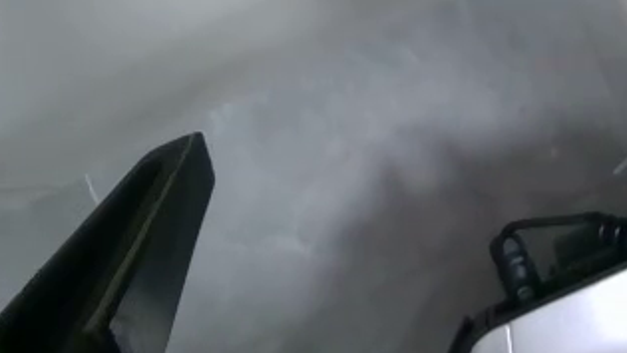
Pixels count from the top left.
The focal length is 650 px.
Okay, how far behind the spot at pixel (580, 222) does the spot at pixel (269, 138) sit (centimeters)?
26.0
Distance of the spot at pixel (283, 280) from the lens (centimeters)?
69.6
quick q: the spot at pixel (251, 240) under 42 centimetres from the cam? (Y/N)
N
Report the depth value at the spot at pixel (498, 118). (in centimeters)
64.9
